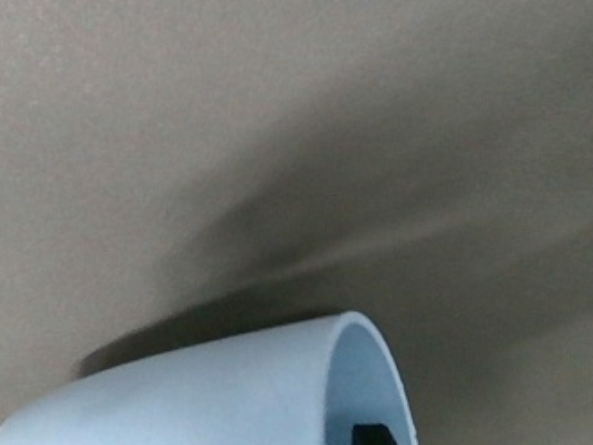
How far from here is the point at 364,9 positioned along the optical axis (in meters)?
0.153

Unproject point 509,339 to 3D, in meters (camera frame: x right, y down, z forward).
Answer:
(0.055, 0.031, 0.192)

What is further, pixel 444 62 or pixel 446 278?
pixel 446 278

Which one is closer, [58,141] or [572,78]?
[572,78]

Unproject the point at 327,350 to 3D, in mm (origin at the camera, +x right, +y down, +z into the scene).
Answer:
(6, 27, 149)

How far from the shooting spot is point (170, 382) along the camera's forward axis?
0.528 feet

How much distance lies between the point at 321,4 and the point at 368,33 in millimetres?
12

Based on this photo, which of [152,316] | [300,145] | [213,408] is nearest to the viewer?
[213,408]

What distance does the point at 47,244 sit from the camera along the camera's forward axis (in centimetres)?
19.4

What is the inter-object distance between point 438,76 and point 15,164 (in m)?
0.111

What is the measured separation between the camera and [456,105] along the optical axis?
16.2 cm

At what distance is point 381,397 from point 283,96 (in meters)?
0.082

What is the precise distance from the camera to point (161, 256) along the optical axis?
191 mm

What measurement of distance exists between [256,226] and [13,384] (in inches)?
4.19

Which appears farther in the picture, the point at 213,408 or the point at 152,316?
the point at 152,316

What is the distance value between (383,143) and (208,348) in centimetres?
6.5

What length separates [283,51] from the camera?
0.160 m

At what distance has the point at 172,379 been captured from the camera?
0.161m

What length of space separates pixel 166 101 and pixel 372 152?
51 mm

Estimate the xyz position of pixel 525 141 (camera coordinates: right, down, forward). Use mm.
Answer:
(51, -18, 165)

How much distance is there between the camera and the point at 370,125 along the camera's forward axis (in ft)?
0.546

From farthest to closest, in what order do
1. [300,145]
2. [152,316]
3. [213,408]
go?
1. [152,316]
2. [300,145]
3. [213,408]

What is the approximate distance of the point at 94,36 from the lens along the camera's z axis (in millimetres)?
162
